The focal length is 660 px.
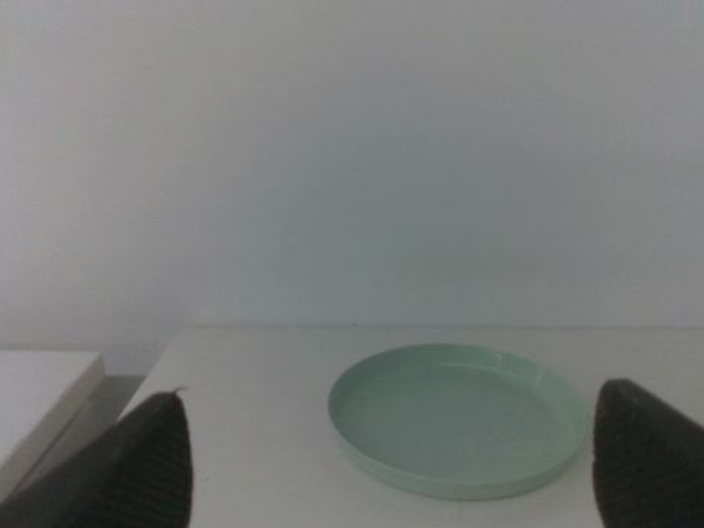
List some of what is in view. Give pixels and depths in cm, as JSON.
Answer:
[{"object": "green bowl", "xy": [456, 418], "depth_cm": 49.8}]

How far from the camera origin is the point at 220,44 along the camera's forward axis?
58.3 centimetres

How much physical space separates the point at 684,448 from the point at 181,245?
23.50 inches

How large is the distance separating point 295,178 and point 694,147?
1.189ft

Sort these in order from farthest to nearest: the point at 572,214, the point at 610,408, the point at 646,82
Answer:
the point at 572,214, the point at 646,82, the point at 610,408

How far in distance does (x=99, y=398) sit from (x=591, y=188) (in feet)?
1.595

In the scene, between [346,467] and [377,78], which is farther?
[377,78]

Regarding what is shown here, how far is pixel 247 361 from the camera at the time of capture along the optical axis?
0.600 m

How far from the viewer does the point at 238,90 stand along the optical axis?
595 millimetres

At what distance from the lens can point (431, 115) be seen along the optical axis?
593 millimetres

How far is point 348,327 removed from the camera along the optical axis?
66.2 cm

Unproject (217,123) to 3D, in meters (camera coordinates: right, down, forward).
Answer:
(-0.121, -0.127, 0.606)

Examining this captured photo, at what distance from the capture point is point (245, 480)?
0.442 meters

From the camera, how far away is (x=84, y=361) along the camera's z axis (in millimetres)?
606

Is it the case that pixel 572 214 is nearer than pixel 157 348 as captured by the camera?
Yes

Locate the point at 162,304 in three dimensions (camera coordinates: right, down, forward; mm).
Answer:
(-189, 40, 668)

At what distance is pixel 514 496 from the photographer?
1.376ft

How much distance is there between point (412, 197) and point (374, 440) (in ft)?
0.790
